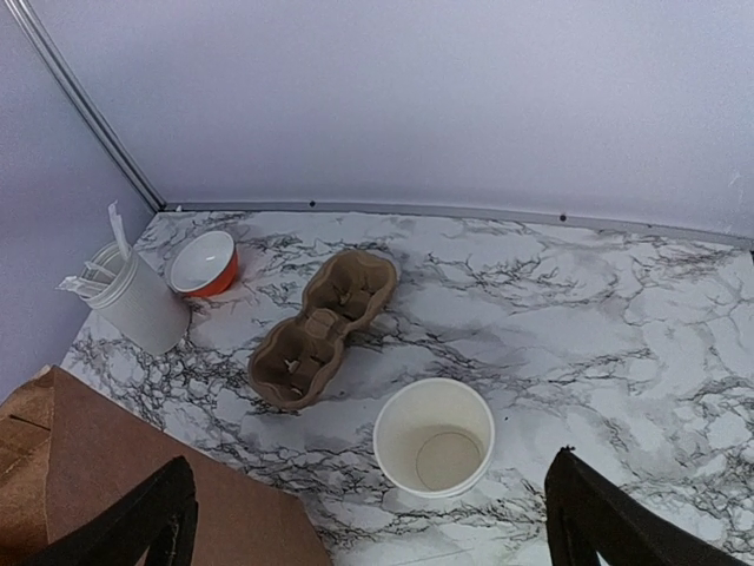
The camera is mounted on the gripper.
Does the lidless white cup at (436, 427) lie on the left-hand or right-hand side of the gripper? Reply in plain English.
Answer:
The lateral correction needed for the lidless white cup at (436, 427) is to the right.
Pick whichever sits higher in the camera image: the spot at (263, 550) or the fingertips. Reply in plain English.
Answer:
In the camera image, the fingertips appear higher than the spot at (263, 550).
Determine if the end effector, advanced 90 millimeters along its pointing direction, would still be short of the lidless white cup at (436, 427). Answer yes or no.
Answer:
yes
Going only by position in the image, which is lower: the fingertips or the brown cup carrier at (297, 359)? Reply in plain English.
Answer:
In the image, the fingertips appear lower than the brown cup carrier at (297, 359).
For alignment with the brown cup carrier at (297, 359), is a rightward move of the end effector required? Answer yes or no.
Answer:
no
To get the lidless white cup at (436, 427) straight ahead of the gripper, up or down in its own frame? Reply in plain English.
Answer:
For pointing at the lidless white cup at (436, 427), the required vertical shift in the gripper's frame is down.
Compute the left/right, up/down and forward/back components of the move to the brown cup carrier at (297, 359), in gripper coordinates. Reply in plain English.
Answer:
In the gripper's frame, the offset from the fingertips to the brown cup carrier at (297, 359) is 85 millimeters left, 213 millimeters down and 334 millimeters forward.
